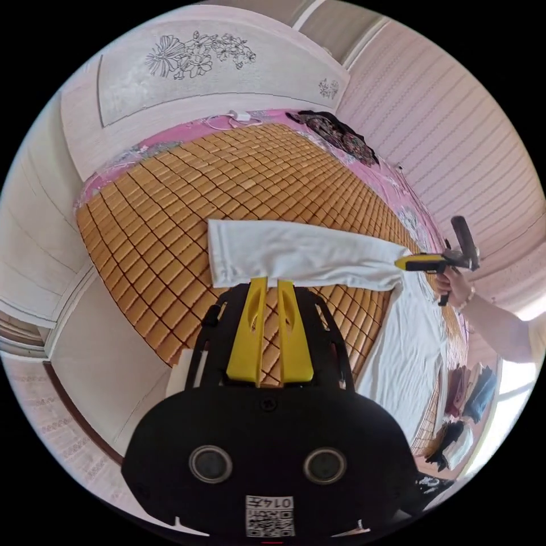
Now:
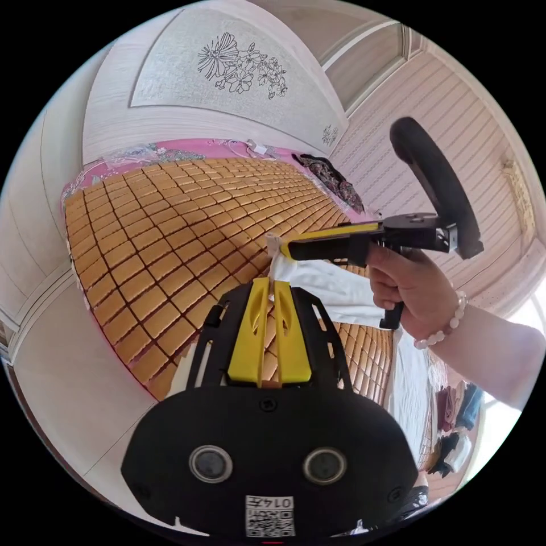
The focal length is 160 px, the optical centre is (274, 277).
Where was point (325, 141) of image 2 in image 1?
[325, 95]
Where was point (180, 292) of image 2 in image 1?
[155, 260]
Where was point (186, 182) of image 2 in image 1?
[163, 172]
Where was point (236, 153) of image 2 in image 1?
[215, 128]
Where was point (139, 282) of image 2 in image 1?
[129, 259]
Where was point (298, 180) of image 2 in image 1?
[287, 139]
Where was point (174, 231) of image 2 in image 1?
[152, 217]
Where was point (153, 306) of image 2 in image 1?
[138, 272]
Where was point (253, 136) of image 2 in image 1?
[233, 107]
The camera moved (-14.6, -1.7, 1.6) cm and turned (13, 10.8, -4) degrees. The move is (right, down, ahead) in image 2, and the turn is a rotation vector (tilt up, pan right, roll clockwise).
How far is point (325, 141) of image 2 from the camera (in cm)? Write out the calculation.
In image 1: (325, 95)
Lens distortion: too large to triangulate
Estimated depth ≈ 126.4 cm
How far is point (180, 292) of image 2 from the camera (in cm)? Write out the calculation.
In image 1: (155, 260)
Lens distortion: too large to triangulate
Estimated depth ≈ 20.1 cm
